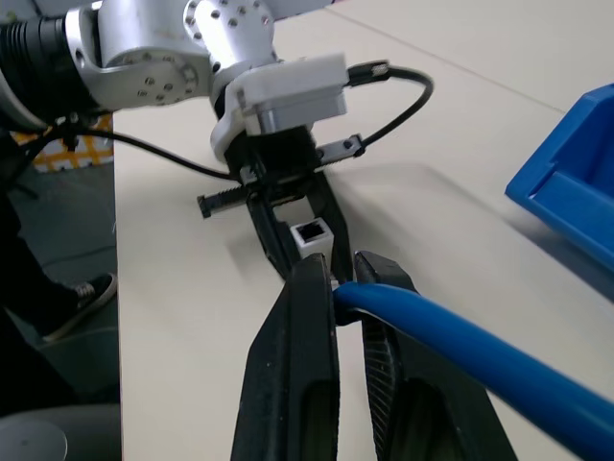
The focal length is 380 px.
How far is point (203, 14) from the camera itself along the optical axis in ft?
0.709

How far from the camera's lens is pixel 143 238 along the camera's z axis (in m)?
0.273

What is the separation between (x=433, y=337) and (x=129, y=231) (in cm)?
27.0

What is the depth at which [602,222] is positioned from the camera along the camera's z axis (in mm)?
178

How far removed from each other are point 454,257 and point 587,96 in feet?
0.349

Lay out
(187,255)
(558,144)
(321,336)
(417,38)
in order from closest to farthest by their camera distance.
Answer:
(321,336)
(558,144)
(187,255)
(417,38)

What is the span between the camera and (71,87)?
229 mm

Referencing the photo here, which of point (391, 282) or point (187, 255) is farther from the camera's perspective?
point (187, 255)

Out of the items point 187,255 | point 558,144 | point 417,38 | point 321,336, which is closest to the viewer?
point 321,336

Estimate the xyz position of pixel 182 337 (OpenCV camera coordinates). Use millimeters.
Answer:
(-66, 57, 207)

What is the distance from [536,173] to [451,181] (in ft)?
0.224

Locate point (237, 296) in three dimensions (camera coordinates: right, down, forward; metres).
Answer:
(-0.038, 0.036, 0.219)

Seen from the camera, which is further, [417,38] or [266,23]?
[417,38]

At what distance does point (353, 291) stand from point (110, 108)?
23.9 cm

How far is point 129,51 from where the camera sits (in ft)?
0.687

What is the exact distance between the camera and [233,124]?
19.4 cm

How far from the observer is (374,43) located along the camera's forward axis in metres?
0.472

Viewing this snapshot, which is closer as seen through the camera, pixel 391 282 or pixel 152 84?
pixel 391 282

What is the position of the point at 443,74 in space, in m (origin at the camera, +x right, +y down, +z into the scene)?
(0.144, -0.163, 0.381)

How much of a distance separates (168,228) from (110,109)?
0.089 metres

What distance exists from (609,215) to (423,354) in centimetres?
17.0

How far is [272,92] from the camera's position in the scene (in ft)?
0.516

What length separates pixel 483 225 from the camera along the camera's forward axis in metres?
0.235
